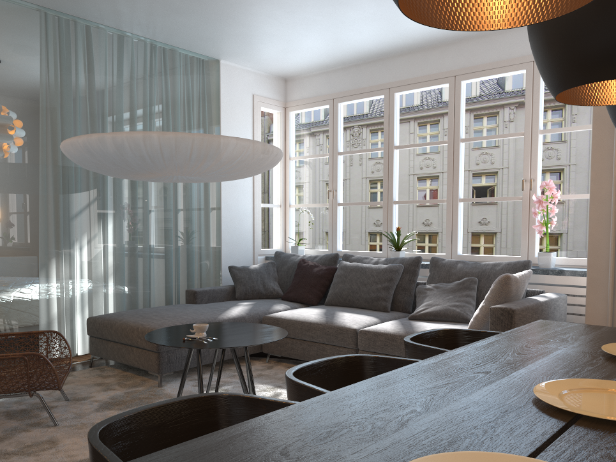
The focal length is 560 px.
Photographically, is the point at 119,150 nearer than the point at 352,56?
Yes

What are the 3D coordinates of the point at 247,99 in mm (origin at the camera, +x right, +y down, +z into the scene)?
(-630, -1378, 6043)

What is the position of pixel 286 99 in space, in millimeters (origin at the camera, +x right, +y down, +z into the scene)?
(-243, -1469, 6468)

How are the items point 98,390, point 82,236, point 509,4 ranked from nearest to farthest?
point 509,4
point 98,390
point 82,236

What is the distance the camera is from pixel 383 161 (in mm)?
5600

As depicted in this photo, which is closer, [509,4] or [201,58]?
[509,4]

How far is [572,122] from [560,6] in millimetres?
59975

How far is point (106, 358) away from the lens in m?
4.29

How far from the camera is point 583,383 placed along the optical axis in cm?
147

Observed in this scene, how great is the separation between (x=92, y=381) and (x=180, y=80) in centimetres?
287

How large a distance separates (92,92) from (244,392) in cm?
280

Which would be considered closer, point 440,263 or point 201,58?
point 440,263

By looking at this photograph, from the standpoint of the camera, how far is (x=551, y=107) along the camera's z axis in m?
55.8

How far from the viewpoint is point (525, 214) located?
4.69 meters

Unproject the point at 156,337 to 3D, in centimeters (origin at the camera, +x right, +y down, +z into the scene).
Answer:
(-87, 62, 323)

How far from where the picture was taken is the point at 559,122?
55314 mm

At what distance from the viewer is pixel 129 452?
1.26m

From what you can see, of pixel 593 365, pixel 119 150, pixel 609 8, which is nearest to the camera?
pixel 609 8

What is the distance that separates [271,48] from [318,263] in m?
2.05

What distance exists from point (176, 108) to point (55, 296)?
80.0 inches

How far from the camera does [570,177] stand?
54506 millimetres

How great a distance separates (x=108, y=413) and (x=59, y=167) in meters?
2.15

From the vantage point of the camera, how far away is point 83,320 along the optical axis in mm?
4636
